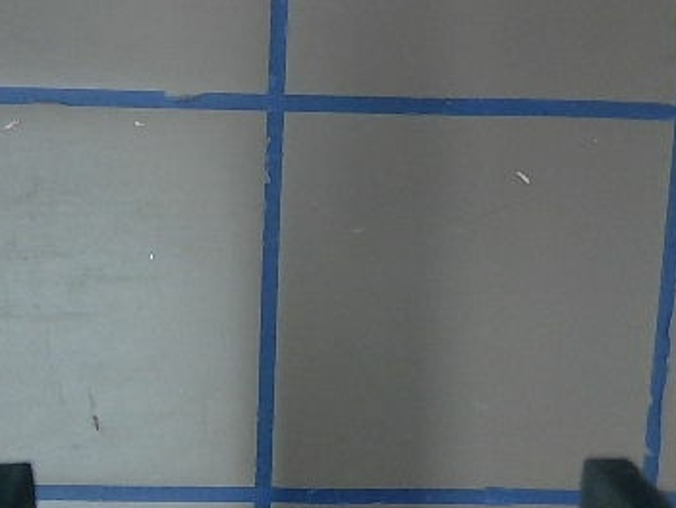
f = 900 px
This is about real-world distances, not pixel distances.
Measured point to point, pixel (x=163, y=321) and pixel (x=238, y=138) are 117 mm apart.
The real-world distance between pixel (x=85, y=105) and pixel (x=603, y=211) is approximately 310 mm.
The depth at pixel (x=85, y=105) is 507 mm.
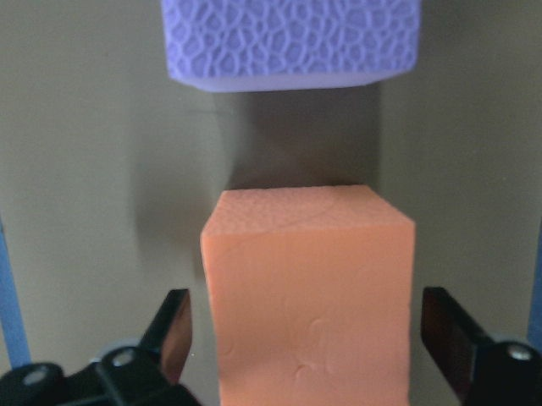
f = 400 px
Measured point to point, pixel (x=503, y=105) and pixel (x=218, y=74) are 122 mm apart.
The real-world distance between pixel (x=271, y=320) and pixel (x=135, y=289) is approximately 87 mm.
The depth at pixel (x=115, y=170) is 160 mm.
